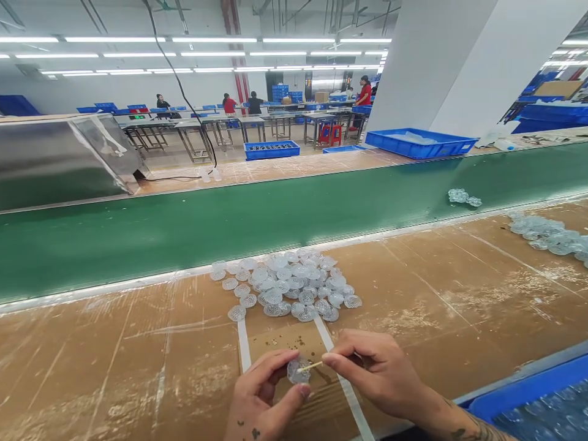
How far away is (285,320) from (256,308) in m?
0.070

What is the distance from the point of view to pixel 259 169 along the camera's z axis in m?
1.131

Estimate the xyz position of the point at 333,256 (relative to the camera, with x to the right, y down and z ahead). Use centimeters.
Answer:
(10.7, 13.1, 53.9)

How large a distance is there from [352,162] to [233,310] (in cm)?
120.8

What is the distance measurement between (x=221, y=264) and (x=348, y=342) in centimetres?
37.9

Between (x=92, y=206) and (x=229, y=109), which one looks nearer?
(x=92, y=206)

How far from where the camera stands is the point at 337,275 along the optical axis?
1.524 feet

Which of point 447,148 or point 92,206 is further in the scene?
point 447,148

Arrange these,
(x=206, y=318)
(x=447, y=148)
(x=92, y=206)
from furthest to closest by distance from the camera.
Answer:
1. (x=447, y=148)
2. (x=92, y=206)
3. (x=206, y=318)

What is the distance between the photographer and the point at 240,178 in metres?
1.033

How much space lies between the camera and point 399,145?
1.370 metres

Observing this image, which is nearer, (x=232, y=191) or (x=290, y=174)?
(x=232, y=191)

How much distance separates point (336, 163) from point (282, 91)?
23.045 feet

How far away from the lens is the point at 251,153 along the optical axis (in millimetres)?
2034

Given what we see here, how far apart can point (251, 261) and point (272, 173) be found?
0.777 meters

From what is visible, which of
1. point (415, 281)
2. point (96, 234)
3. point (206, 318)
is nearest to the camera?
point (206, 318)

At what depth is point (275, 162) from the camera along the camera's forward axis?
1.247 m

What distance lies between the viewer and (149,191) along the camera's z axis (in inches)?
38.06

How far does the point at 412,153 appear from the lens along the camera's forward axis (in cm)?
130.3

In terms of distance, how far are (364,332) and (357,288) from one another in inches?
8.88

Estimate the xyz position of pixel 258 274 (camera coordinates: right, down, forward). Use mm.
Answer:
(-88, 173, 459)

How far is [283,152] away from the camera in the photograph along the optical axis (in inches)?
81.73

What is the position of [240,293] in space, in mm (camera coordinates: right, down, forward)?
(-122, 219, 427)
